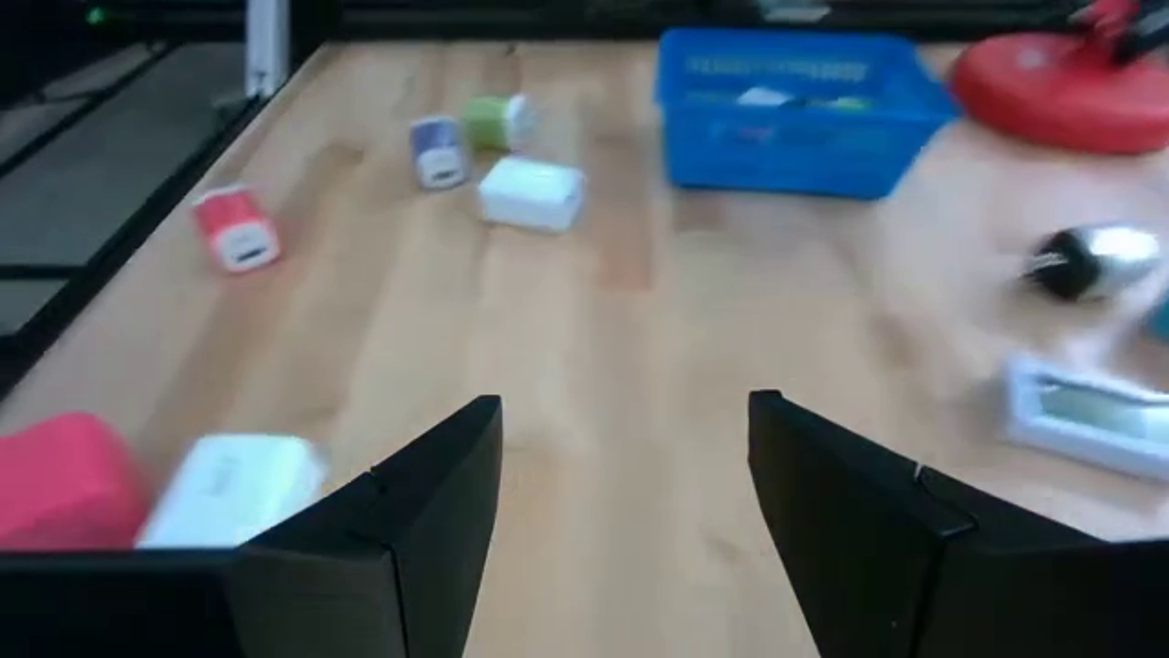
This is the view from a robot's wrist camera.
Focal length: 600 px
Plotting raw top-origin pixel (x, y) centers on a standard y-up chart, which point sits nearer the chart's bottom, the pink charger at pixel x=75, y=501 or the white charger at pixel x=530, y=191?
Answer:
the white charger
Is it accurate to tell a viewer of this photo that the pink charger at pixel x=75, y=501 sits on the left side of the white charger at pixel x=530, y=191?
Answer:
yes
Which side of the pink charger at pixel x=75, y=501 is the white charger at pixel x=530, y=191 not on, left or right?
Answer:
left
